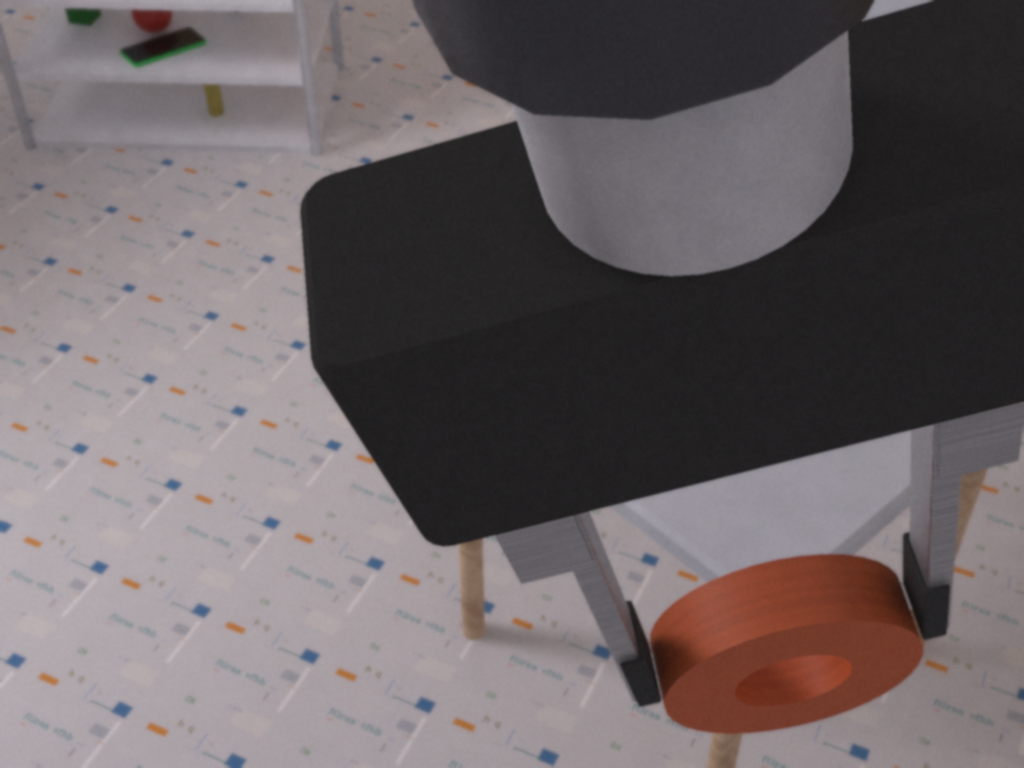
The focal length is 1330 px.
Depth to the spot at pixel (78, 462), please. (Unit: m) A rough figure will do.
Approx. 1.9 meters
Range to the spot at pixel (943, 765) in m? A rough figure will do.
Approx. 1.5 meters
Checking: how far is the spot at pixel (78, 462) from the spot at pixel (728, 141) in m? A rough figure will do.
Approx. 1.8 meters
Which is farther from the spot the photo was taken from, the spot at pixel (765, 107) or the spot at pixel (367, 760)?
The spot at pixel (367, 760)
Which is at a greater distance from the camera, the spot at pixel (728, 141) or the spot at pixel (166, 267)?
The spot at pixel (166, 267)
What's the distance to the spot at pixel (311, 175) from the camera position in m? A rough figure will do.
Approx. 2.4 meters
